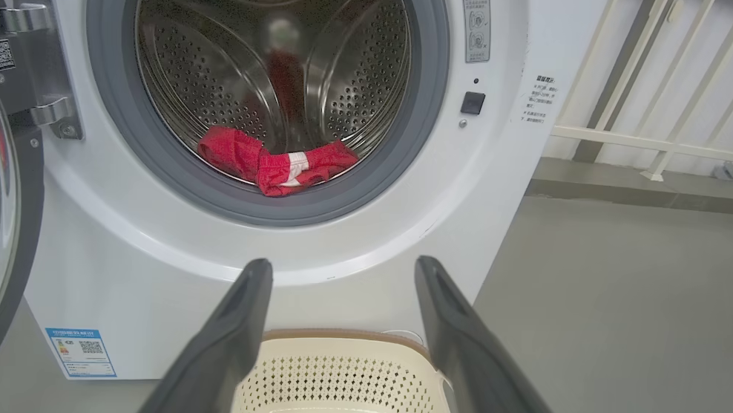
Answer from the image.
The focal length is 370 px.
<question>Next, the distance between the spot at x=697, y=123 and the spot at x=698, y=321. Give it in mm. Leave out the unit.</question>
<answer>855</answer>
<question>Next, the distance between the spot at x=244, y=35 and the spot at x=375, y=345. Give it in mm. Leave out the unit.</question>
<answer>523</answer>
<question>Next, the distance between the spot at x=415, y=345 and the spot at x=131, y=176. Give it in mm. Leave out the unit.</question>
<answer>405</answer>
<question>Compare the spot at x=415, y=345 with the spot at x=697, y=123: which one is closer to the camera?</question>
<answer>spot at x=415, y=345</answer>
<question>Where along the depth axis is the spot at x=375, y=345, counting from the camera in mm? Leave out the unit.</question>
<answer>505</answer>
<question>Which one is more in the foreground, the spot at x=584, y=198 or the spot at x=698, y=321?</question>
<answer>spot at x=698, y=321</answer>
